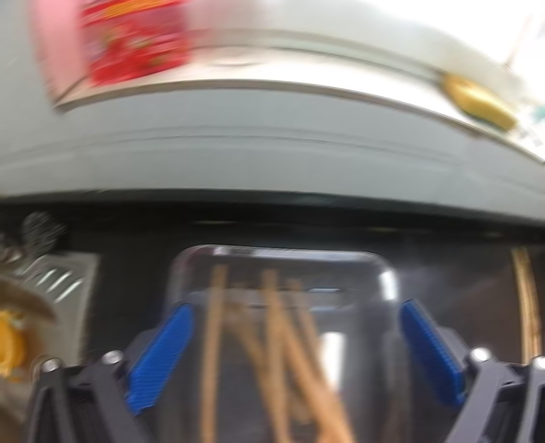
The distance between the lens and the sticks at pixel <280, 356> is 0.22 m.
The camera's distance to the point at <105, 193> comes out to 0.25 m.
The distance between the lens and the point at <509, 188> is 0.22 m.
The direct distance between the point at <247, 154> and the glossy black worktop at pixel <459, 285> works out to 0.31 m.
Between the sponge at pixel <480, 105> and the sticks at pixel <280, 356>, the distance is 0.32 m.
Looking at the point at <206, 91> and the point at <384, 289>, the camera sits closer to the point at <206, 91>.
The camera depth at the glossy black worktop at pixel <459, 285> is 0.27 m.
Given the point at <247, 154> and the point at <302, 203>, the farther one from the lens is the point at <302, 203>.
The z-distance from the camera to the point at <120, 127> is 0.19 m.
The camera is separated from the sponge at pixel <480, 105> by 0.18 m.
